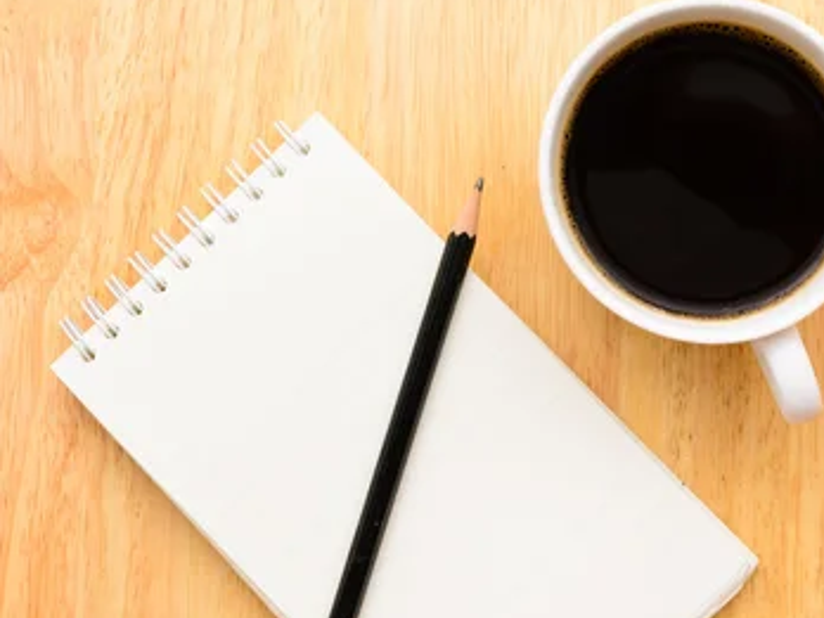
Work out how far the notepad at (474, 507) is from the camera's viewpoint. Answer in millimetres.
515 mm

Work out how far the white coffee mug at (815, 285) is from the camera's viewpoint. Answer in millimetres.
484 mm

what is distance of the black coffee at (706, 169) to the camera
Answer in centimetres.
49.8 cm

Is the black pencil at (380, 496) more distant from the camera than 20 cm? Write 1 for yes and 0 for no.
1

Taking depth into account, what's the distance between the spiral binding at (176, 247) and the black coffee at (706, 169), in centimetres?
13.3 cm

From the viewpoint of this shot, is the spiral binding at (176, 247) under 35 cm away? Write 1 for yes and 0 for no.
0

